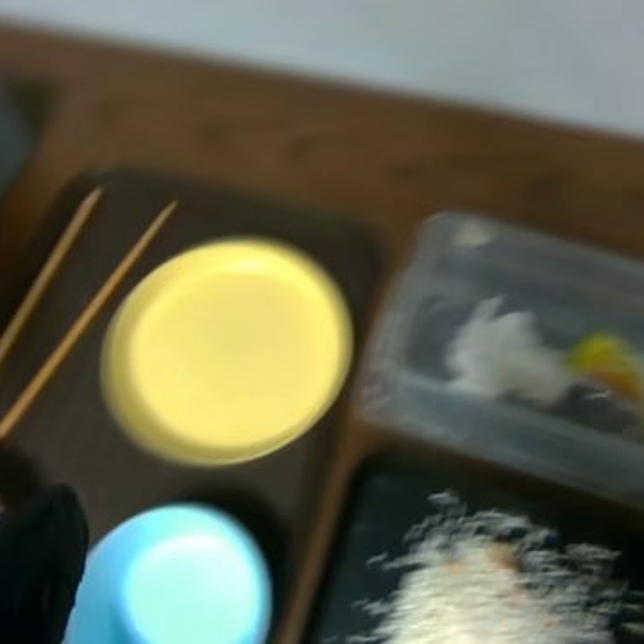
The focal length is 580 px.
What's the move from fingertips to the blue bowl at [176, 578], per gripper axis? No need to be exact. 125 mm to the left, 249 mm down, 209 mm forward
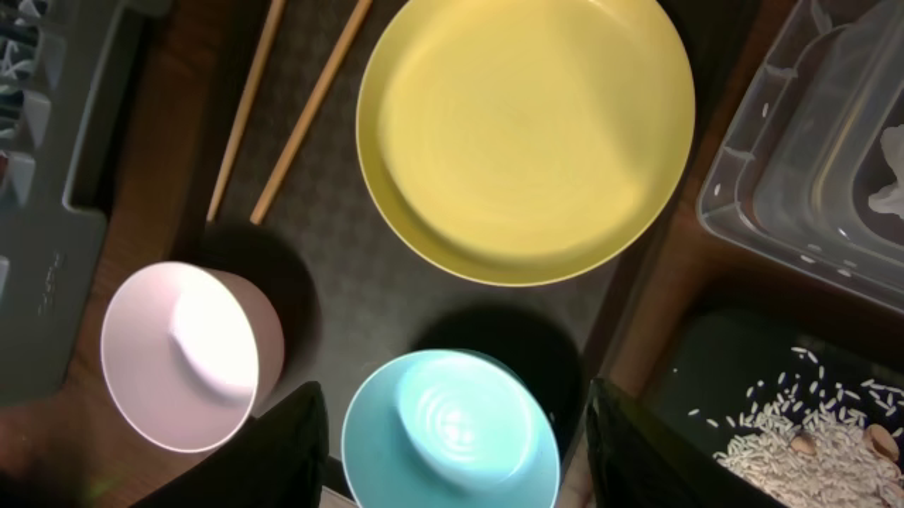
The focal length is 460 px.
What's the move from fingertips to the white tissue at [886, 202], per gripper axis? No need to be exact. 210 mm to the right, 2 mm up, 138 mm forward
